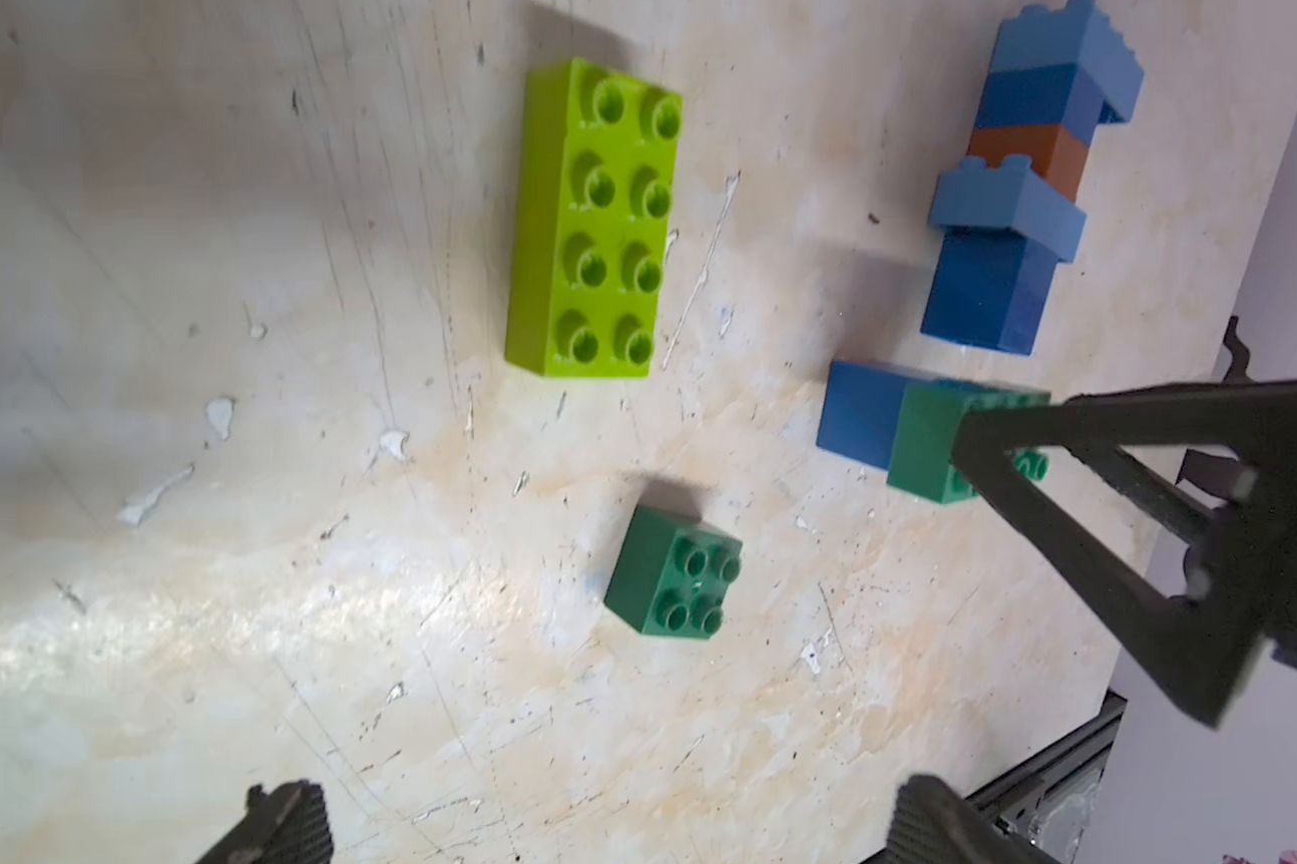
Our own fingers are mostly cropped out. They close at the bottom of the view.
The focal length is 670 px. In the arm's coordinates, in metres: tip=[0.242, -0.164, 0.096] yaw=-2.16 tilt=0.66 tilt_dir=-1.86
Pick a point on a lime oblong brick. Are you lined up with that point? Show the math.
Lime oblong brick: pixel (596, 216)
Spot straight below the gripper: (389, 580)
Offset right in the image ≈ 0.047 m
Offset up in the image ≈ 0.078 m
Image right, in the arm's axes = (cos(yaw), sin(yaw)) = (cos(-2.16), sin(-2.16)) = (-0.556, -0.831)
Image up, in the arm's axes = (-sin(yaw), cos(yaw)) = (0.831, -0.556)
Move = offset right · image right + offset up · image up = 0.047 · (-0.556, -0.831) + 0.078 · (0.831, -0.556) = (0.039, -0.082) m
Target = tip + move = (0.242, -0.164) + (0.039, -0.082) = (0.281, -0.246) m
Distance to move = √(0.039² + (-0.082)²) = 0.091 m
Lined up (within 0.02 m)? 0.091 ≥ 0.02, so no
